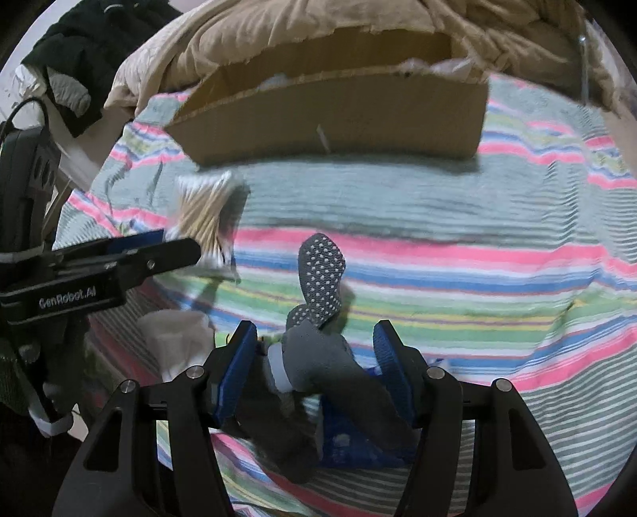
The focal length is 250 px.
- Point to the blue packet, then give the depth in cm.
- (350, 433), 10.0 cm
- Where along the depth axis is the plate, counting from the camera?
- no plate in view
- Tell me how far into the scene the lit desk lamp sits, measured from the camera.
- not in frame
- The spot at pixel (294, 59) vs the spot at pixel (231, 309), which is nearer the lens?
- the spot at pixel (231, 309)
